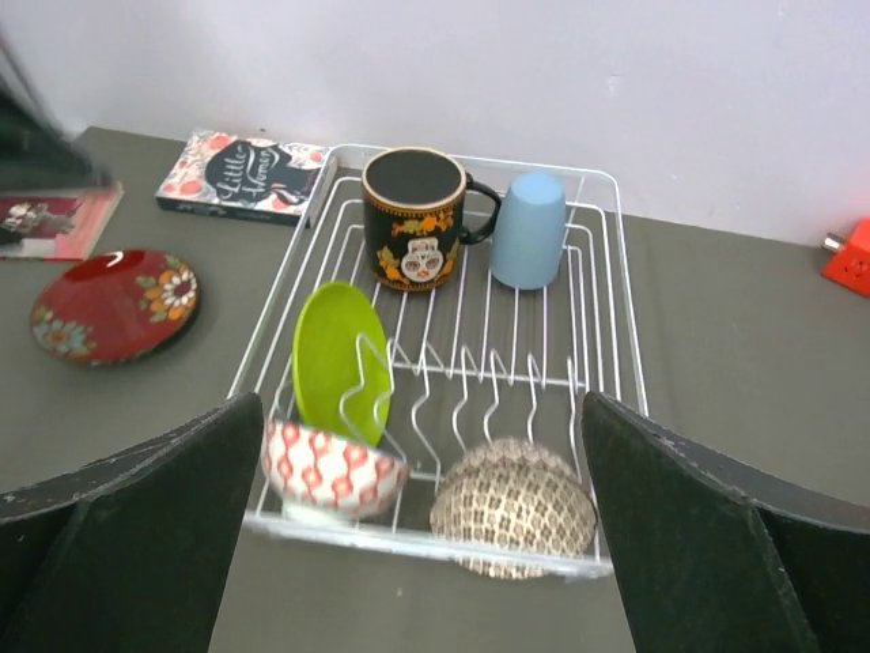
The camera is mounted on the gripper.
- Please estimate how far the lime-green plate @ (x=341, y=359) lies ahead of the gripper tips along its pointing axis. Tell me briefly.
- Estimated 185mm.
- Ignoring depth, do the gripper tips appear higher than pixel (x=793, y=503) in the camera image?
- Yes.
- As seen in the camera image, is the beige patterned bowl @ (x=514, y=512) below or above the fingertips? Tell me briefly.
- The beige patterned bowl @ (x=514, y=512) appears below the fingertips in the camera image.
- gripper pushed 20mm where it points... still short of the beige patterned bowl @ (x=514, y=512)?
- Yes
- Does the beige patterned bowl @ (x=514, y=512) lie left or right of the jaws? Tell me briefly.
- Right, I think.
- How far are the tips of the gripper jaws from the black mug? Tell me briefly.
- It measures 375mm.
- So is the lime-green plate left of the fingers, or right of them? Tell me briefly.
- Easy: left.
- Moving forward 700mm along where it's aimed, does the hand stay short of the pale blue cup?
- No
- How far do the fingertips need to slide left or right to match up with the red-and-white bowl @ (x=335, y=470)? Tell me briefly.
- For the red-and-white bowl @ (x=335, y=470): 62mm to the left.
